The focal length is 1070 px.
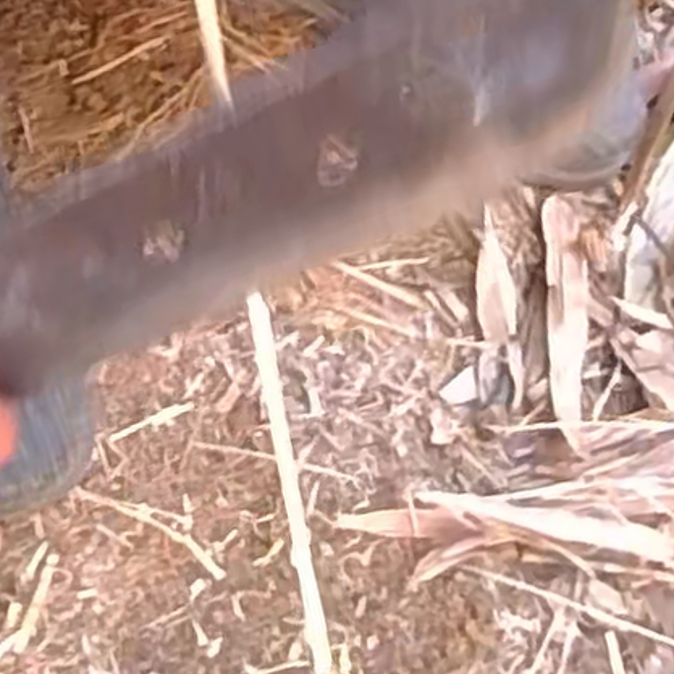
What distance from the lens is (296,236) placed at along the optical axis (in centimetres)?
28.6

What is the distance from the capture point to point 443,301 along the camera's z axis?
555 millimetres

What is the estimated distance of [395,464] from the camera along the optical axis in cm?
51.0

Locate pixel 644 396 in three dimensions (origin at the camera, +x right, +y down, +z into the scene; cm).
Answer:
(15.8, 3.1, 56.4)

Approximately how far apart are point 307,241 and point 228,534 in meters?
0.23

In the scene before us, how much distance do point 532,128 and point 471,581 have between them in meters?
0.28

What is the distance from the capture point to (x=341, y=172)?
265mm

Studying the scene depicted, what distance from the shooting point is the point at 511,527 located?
0.47m

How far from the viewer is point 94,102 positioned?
20.27 inches

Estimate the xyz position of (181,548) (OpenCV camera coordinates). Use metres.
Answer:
(-0.070, 0.094, 0.472)

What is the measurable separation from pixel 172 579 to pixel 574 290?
10.03 inches

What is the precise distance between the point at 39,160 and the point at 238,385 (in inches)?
5.67

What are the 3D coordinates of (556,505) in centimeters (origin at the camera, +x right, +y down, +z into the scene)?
(9.8, 7.6, 48.9)

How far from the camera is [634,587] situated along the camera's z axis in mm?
503

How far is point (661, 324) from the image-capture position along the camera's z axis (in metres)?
0.57

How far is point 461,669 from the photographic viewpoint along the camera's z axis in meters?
0.47
